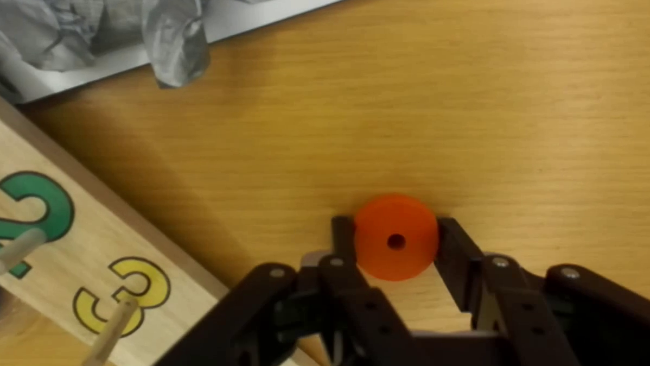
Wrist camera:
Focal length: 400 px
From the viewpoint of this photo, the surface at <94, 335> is 6 inches away.
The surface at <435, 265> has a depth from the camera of 7 inches.
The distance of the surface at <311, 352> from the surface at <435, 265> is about 3 inches.
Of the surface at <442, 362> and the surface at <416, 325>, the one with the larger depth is the surface at <416, 325>.
